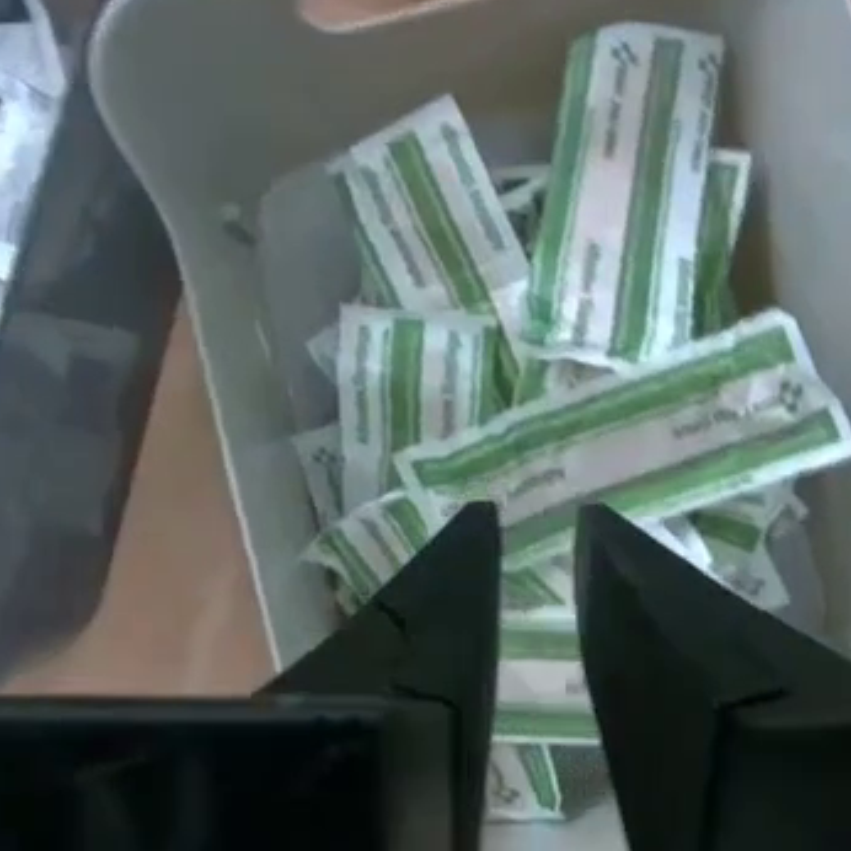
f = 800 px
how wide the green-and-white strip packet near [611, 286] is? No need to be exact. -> Approximately 3 centimetres.
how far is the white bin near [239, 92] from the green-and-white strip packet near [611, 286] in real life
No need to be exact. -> Approximately 9 centimetres.
